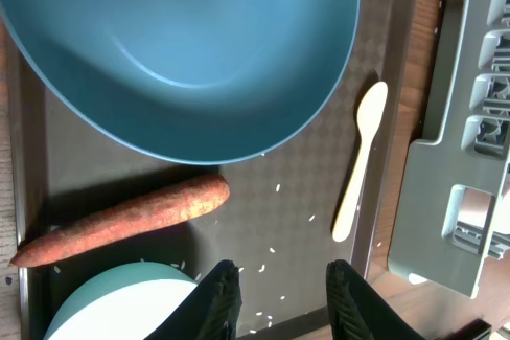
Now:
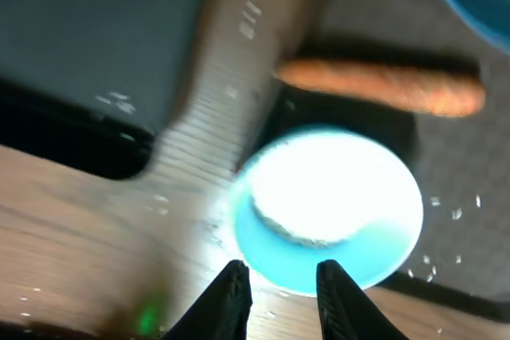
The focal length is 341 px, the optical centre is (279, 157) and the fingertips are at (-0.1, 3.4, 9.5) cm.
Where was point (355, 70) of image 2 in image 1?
[100, 222]
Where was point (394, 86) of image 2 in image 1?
[145, 217]
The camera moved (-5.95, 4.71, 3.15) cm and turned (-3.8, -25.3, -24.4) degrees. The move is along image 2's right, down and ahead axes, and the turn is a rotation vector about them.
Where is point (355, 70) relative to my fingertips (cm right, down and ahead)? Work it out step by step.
In image 1: (100, 222)
Lens distortion: small
Without the rotation = (100, 222) rotated by (3.8, 25.3, 24.4) degrees = (257, 153)
Parallax in x = 257 - 355 = -98 px
Pixels from centre = 257 - 279 = -22 px
Depth = (focal length × move right - pixels from centre × move ahead) / parallax = (341 × (-5.95) - (-22) × 3.15) / (-98) = (-2028.95 - (-69.3)) / (-98) = -1959.65 / (-98) = 20.0 cm
Right of the camera = (x - centre x) × depth / focal length = (355 - 279) × 20.0 / 341 = 4.5 cm
Down from the camera = (y - centre y) × depth / focal length = (70 - 157) × 20.0 / 341 = -5.1 cm
From the fingertips = (right, down, depth) - fingertips = (4.5, -5.1, 20.0) - (-0.1, 3.4, 9.5) = (4.6, -8.5, 10.5) cm
If I closed now, would that point be between the fingertips? no
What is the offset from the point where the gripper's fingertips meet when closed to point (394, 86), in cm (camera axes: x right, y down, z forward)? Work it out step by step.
In image 1: (145, 217)
Lens distortion: small
Without the rotation = (145, 217) rotated by (3.8, 25.3, 24.4) degrees = (291, 165)
Parallax in x = 291 - 394 = -103 px
Pixels from centre = 291 - 279 = 12 px
Depth = (focal length × move right - pixels from centre × move ahead) / parallax = (341 × (-5.95) - 12 × 3.15) / (-103) = (-2028.95 - 37.8) / (-103) = -2066.75 / (-103) = 20.1 cm
Right of the camera = (x - centre x) × depth / focal length = (394 - 279) × 20.1 / 341 = 6.8 cm
Down from the camera = (y - centre y) × depth / focal length = (86 - 157) × 20.1 / 341 = -4.2 cm
From the fingertips = (right, down, depth) - fingertips = (6.8, -4.2, 20.1) - (-0.1, 3.4, 9.5) = (6.9, -7.6, 10.6) cm
If I closed now, would that point be between the fingertips? no
